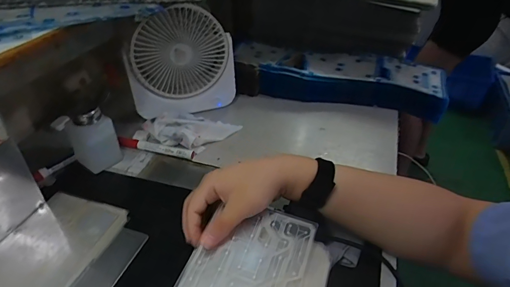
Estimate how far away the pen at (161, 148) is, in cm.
57.7
